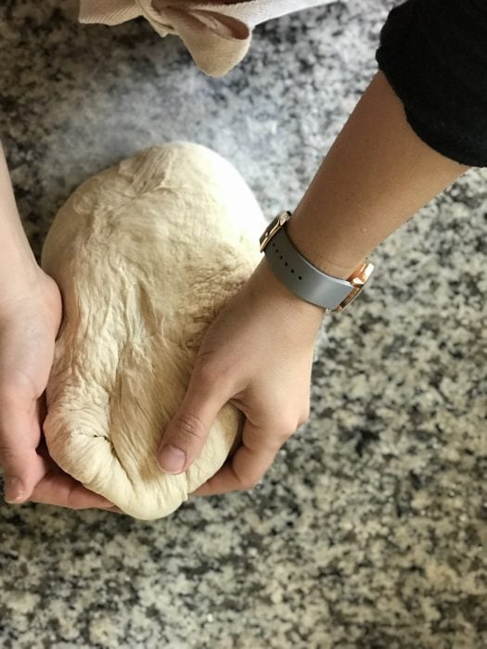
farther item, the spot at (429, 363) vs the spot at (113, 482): The spot at (429, 363)
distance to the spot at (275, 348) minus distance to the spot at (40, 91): -142 mm
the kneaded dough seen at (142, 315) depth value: 744 mm
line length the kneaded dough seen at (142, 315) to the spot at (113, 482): 112 mm
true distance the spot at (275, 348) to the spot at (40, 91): 297 mm
